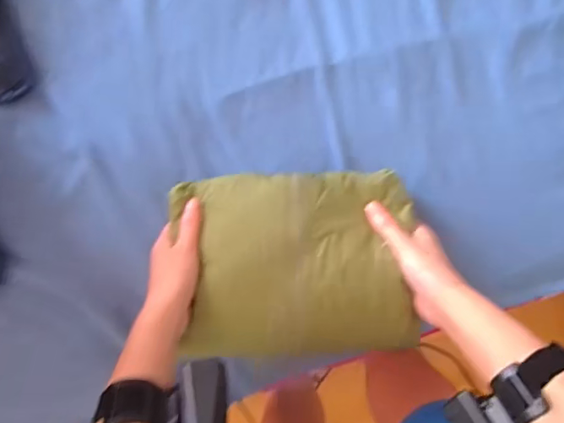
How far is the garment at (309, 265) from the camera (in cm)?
47.4
